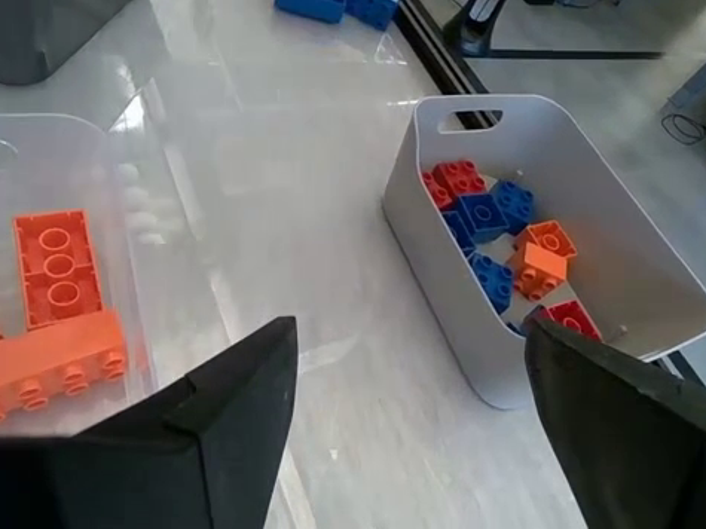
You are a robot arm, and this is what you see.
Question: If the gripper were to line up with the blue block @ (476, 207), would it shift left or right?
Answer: right

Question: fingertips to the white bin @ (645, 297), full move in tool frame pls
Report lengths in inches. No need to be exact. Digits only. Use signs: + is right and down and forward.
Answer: [7, 3, 8]

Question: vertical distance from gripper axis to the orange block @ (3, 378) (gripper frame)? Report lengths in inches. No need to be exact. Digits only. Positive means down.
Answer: 2

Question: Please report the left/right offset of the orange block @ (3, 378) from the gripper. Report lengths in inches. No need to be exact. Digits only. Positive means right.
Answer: -6

